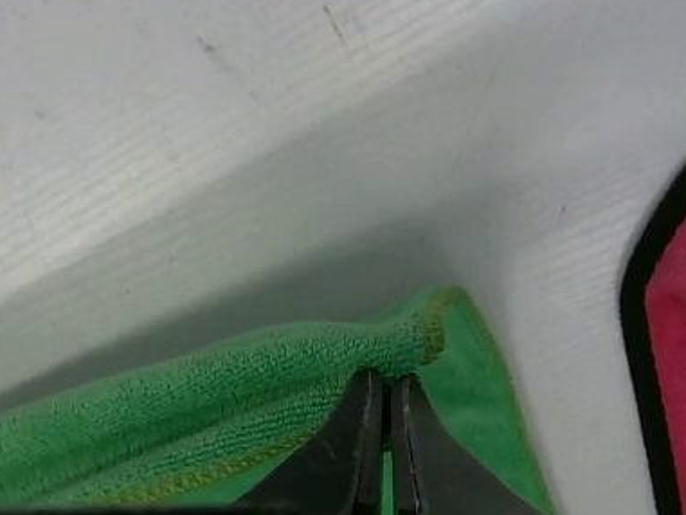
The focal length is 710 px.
The scene depth at pixel [400, 45] is 231 mm.
In this image, the depth of pixel [162, 80] is roughly 247 mm.
In camera coordinates, pixel [272, 370] has a depth of 187 mm.
The distance from the camera to pixel [45, 2] is 247 mm.
